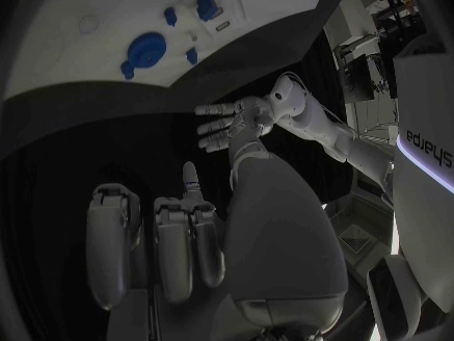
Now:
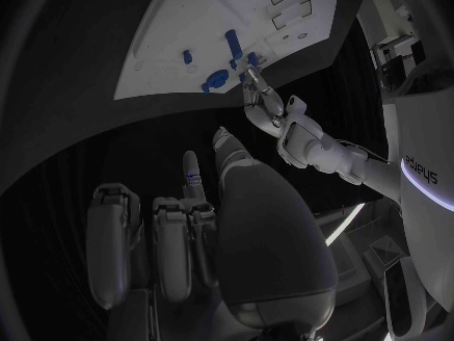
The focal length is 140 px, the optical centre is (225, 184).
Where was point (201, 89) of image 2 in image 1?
[126, 75]
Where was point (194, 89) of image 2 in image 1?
[114, 74]
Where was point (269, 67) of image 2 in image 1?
[232, 45]
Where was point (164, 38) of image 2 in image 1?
out of view
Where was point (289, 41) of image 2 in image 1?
out of view
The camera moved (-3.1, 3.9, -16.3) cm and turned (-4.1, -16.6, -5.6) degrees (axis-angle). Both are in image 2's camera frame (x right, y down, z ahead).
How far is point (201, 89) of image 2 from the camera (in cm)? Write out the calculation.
Match in image 1: (126, 75)
Lens distortion: too large to triangulate
Depth ≈ 37.6 cm
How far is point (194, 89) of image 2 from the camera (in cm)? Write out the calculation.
Match in image 1: (114, 74)
Lens distortion: too large to triangulate
Depth ≈ 35.8 cm
